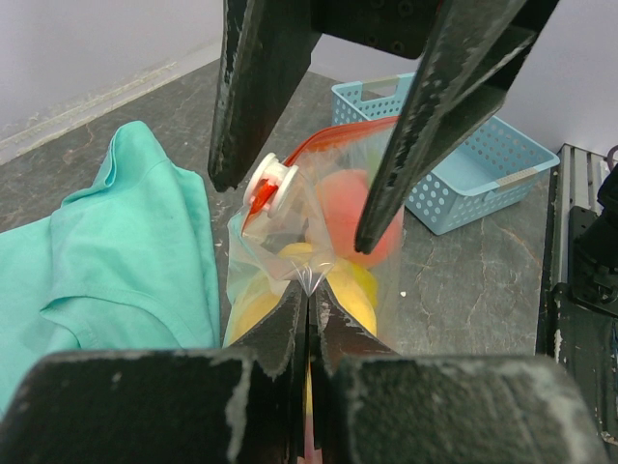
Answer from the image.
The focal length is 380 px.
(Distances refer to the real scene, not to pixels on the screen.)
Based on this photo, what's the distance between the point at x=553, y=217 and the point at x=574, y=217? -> Around 1 inch.
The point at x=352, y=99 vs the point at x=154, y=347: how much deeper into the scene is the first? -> Around 11 inches.
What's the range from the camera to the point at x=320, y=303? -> Around 4 inches.
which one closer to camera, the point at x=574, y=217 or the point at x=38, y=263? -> The point at x=38, y=263.
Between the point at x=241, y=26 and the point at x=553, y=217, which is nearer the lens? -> The point at x=241, y=26.
